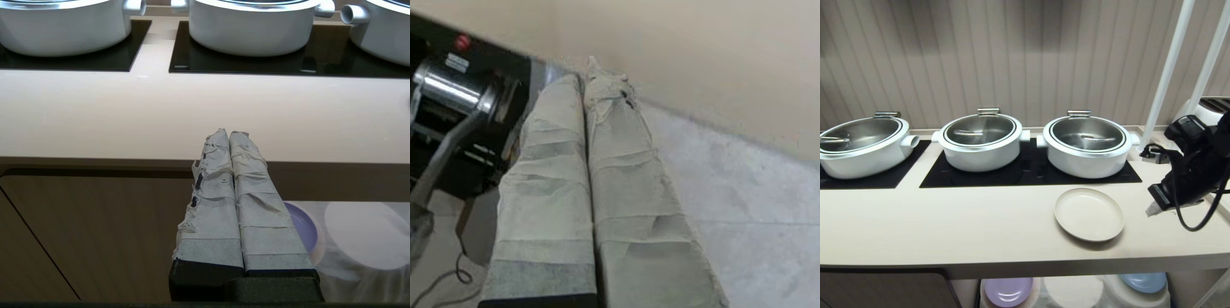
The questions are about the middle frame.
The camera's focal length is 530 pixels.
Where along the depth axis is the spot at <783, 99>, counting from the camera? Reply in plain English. Roughly 245 millimeters.
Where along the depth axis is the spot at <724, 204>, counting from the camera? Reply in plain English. Roughly 1309 millimeters.
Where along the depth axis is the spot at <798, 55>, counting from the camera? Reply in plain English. Roughly 236 millimeters.
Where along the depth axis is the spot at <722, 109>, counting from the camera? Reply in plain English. Roughly 248 millimeters.
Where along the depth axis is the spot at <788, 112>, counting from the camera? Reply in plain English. Roughly 248 millimeters.
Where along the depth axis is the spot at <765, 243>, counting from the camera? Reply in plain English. Roughly 1346 millimeters.
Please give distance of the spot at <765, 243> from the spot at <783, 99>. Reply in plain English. It's about 1160 millimeters.
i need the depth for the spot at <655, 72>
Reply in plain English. The camera is 242 millimeters from the spot at <655, 72>.
